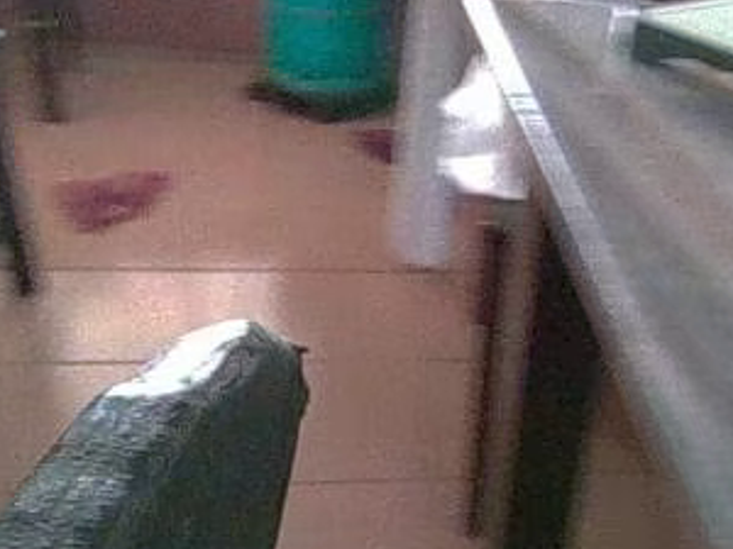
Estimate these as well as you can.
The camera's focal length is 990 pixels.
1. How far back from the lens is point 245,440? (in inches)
3.5 in
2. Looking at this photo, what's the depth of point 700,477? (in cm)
23.0 cm
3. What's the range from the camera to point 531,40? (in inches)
23.0 in
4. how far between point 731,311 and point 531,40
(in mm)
317 mm
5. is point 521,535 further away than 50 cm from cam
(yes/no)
yes
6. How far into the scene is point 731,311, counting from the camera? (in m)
0.305 m
